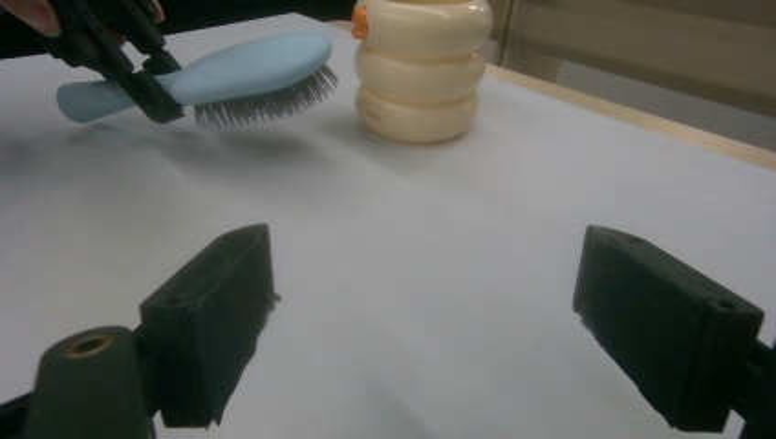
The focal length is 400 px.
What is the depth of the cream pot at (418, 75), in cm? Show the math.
Actual span ~ 9.6 cm
Edge pixels: (357, 72), (484, 72)
Span in the image = 484 - 357 = 127 px
Distance = focal length * actual span / span in the image = 400 * 9.6 / 127 = 30.2 cm
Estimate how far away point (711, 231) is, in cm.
25.0
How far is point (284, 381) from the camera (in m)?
0.166
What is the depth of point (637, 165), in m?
0.307
